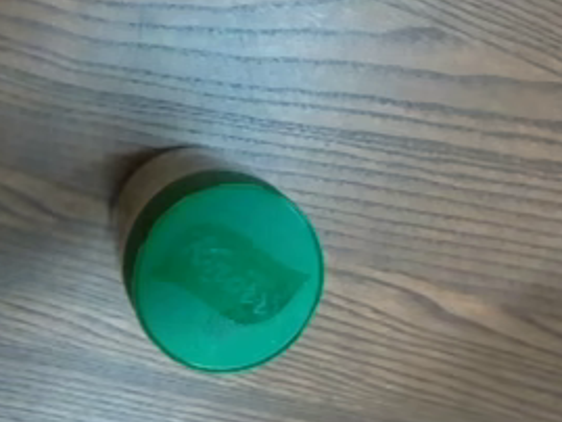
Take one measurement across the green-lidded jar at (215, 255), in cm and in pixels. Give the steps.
Physical size ≈ 6.3 cm
Edge pixels: (165, 349), (257, 178)
Apparent size = √((257 - 165)² + (349 - 178)²) = 194 px
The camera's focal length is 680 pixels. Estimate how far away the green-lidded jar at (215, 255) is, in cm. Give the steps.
Depth = focal length × physical size / apparent size = 680 × 6.3 / 194 = 22.1 cm
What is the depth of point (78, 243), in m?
0.29
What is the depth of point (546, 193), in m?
0.35
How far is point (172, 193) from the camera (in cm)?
22.7
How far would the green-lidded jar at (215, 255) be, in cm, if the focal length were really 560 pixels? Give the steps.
Depth = focal length × physical size / apparent size = 560 × 6.3 / 194 = 18.2 cm
